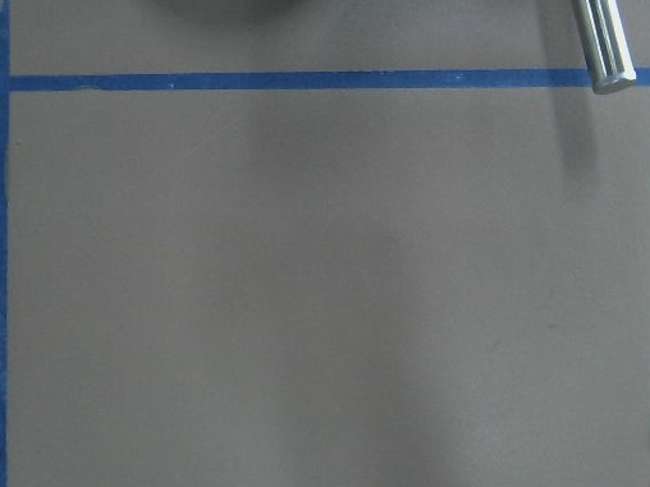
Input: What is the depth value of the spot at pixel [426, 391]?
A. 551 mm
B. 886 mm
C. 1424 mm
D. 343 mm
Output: D
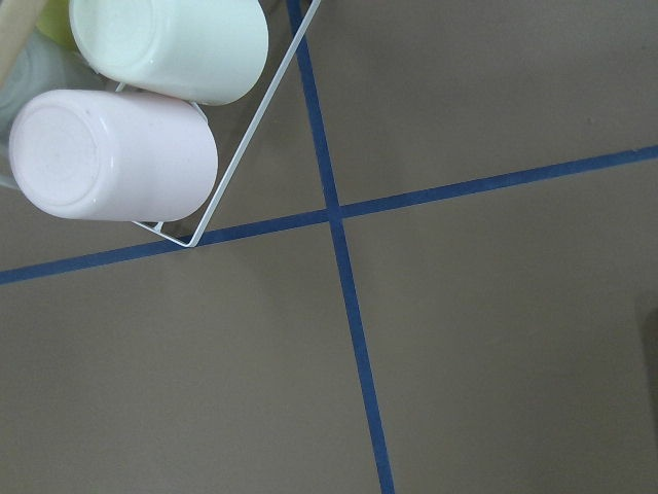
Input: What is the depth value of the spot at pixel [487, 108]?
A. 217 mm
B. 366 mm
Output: B
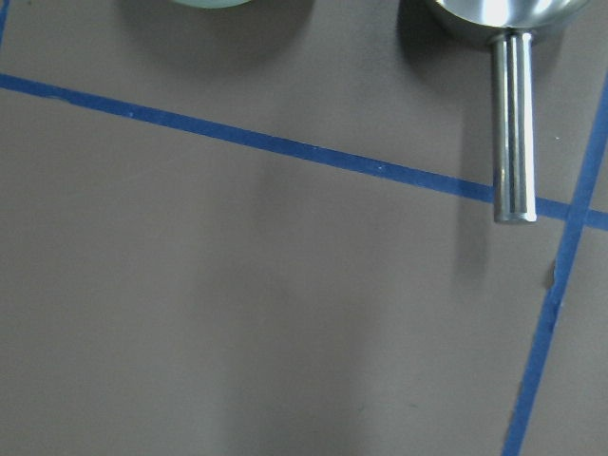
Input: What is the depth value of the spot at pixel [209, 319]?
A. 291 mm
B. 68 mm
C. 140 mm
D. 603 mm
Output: A
